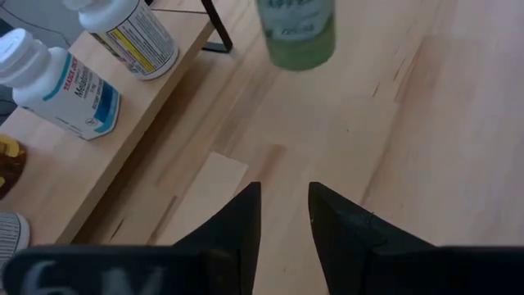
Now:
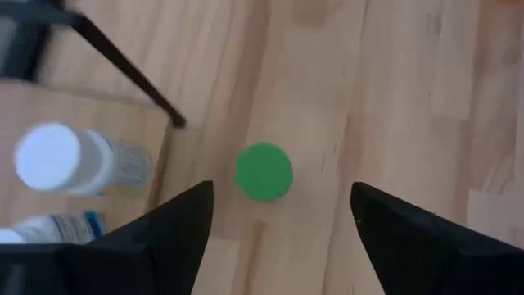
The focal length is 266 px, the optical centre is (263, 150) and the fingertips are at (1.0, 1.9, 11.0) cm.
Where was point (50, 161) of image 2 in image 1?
out of view
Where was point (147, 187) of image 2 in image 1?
[166, 75]
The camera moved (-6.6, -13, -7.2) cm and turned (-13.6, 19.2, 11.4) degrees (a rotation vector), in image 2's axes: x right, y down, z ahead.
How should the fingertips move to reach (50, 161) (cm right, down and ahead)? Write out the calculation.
Match in image 1: out of view, so can't triangulate
Estimated depth ≈ 16.1 cm
Right of the camera ≈ -13.1 cm
Down from the camera ≈ 0.7 cm
From the fingertips = (right, down, depth) - fingertips = (-13.1, 0.7, 16.1) - (1.0, 1.9, 11.0) = (-14.1, -1.2, 5.1) cm
Between the fingers? no
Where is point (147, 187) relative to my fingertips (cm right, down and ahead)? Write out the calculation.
Match in image 1: (166, 75)
Lens distortion: small
Corrected for the turn = (166, 75) rotated by (13.6, -19.2, -11.4) degrees = (-1, 12)
Disparity in y = 12 - 187 = -175 px
Pixels from centre = 12 - 150 = -138 px
Depth = (focal length * move down - pixels from centre * move ahead) / disparity = (266 * (-13) - (-138) * (-7.2)) / (-175) = (-3458 - 993.6) / (-175) = -4451.6 / (-175) = 25.4 cm
Right of the camera = (x - centre x) * depth / focal length = (147 - 263) * 25.4 / 266 = -11.1 cm
Down from the camera = (y - centre y) * depth / focal length = (187 - 150) * 25.4 / 266 = 3.5 cm
From the fingertips = (right, down, depth) - fingertips = (-11.1, 3.5, 25.4) - (1.0, 1.9, 11.0) = (-12.1, 1.6, 14.4) cm
Between the fingers? no
